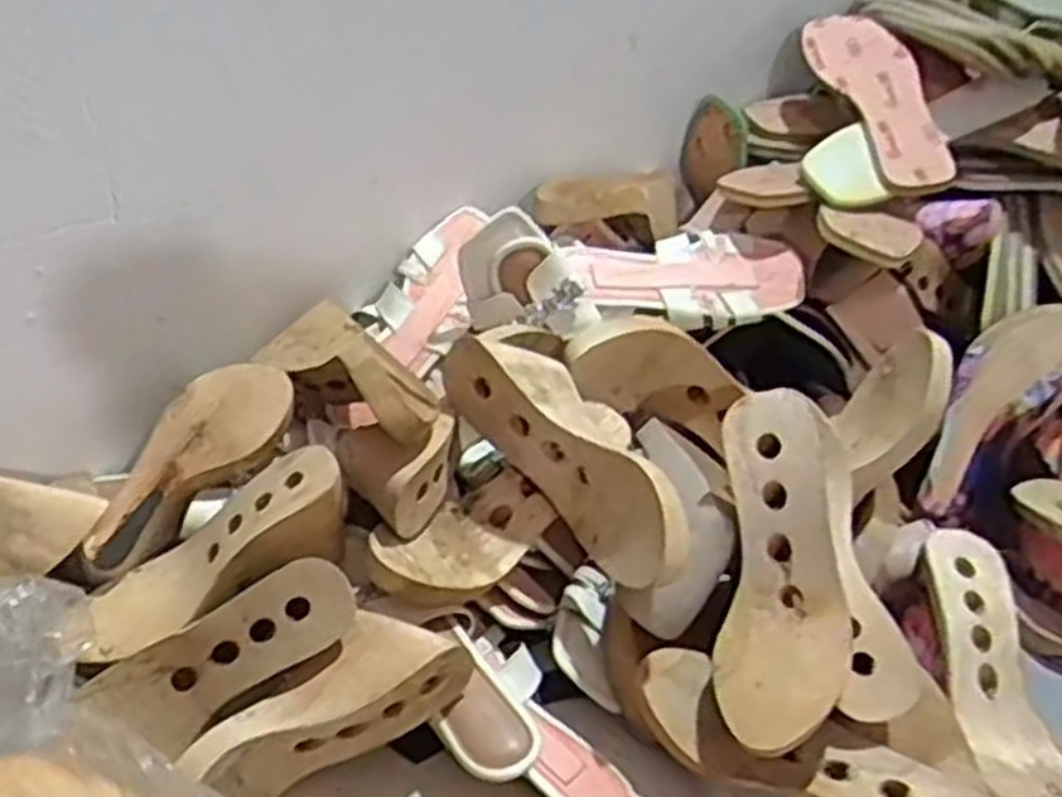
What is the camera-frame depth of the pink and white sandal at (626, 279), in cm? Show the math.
Edge pixels: (458, 264), (803, 290)
True size across the view ~ 29.8 cm
Apparent size = sqrt((803 - 458)**2 + (290 - 264)**2) = 346 px
Focal length ~ 1010 px
Depth = focal length * true size / apparent size = 1010 * 29.8 / 346 = 87.0 cm
